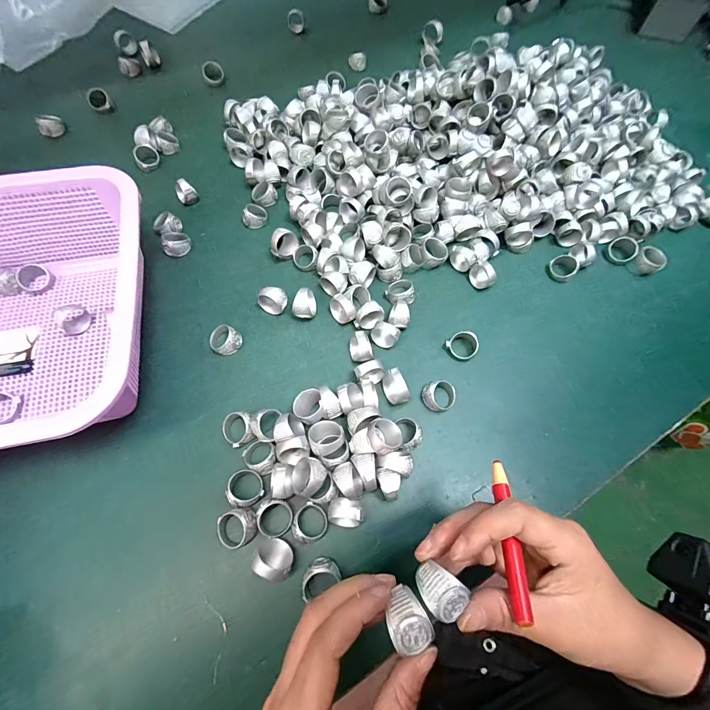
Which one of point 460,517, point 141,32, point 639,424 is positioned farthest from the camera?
point 141,32

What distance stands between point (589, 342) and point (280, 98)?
0.465 m

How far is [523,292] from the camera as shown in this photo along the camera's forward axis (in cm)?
34.5

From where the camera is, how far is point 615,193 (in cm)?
34.9

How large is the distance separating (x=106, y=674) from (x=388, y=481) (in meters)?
0.214

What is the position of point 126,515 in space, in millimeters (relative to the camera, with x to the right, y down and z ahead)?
(-169, 119, 268)

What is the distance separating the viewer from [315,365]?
0.313 meters

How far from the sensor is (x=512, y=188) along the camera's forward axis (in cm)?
35.3

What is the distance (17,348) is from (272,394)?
0.224 meters

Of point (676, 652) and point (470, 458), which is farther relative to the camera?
point (470, 458)

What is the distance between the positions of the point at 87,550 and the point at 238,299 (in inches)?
8.80

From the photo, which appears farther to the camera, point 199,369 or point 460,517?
point 199,369

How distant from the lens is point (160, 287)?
340mm

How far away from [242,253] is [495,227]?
25.6 cm

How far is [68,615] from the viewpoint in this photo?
9.61 inches

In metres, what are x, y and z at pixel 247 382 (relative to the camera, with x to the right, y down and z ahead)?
(-0.094, 0.024, 0.310)

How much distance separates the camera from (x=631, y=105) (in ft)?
1.297

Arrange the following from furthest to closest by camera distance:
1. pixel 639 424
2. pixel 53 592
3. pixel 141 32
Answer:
pixel 141 32, pixel 639 424, pixel 53 592

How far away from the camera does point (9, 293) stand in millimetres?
329

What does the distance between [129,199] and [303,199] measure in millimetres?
151

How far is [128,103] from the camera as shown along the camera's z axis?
440mm

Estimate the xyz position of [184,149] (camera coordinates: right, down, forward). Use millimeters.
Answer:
(-200, -241, 413)

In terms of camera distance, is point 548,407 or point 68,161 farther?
point 68,161
